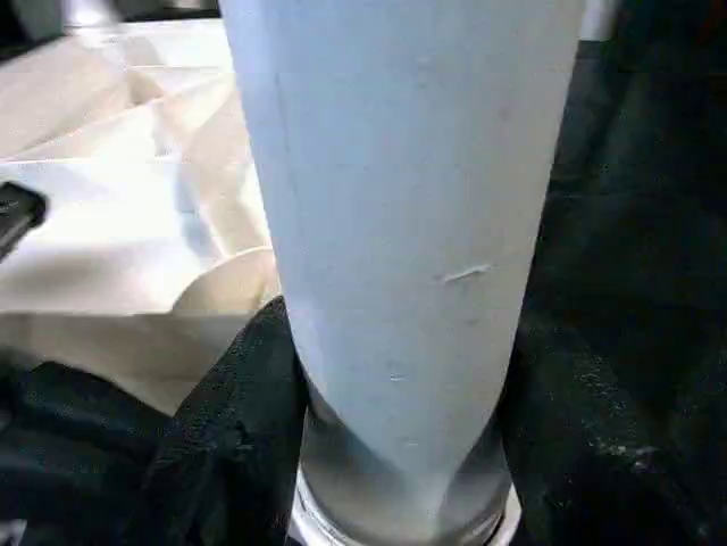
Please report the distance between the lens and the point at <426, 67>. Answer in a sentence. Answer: The camera is separated from the point at <426, 67> by 4 cm.
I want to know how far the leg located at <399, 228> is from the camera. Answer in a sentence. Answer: The distance from the camera to the leg located at <399, 228> comes out to 5 cm.
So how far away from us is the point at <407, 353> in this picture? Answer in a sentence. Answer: From the lens, the point at <407, 353> is about 7 cm away.
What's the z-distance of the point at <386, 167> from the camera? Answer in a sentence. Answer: From the viewpoint of this photo, the point at <386, 167> is 5 cm away.
